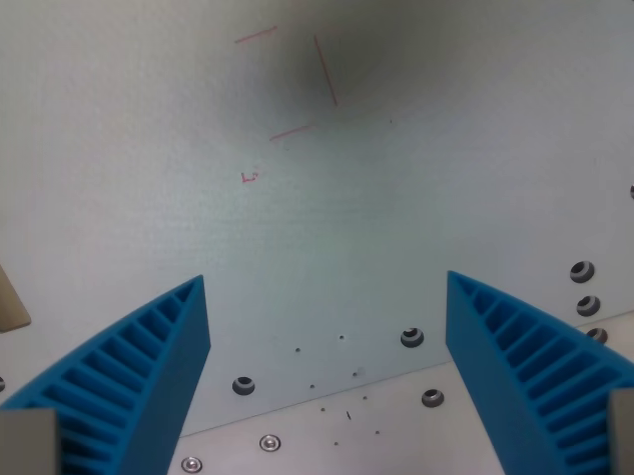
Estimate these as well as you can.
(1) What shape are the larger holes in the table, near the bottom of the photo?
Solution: The larger holes are round.
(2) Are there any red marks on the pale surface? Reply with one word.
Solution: Yes
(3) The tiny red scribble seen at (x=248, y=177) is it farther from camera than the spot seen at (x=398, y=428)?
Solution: No
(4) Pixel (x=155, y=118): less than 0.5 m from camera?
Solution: Yes
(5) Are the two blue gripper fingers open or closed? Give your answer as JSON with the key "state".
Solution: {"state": "open"}
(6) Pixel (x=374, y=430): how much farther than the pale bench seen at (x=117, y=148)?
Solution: ~0.076 m
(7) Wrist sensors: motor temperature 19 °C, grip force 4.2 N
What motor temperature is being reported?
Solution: 19 °C
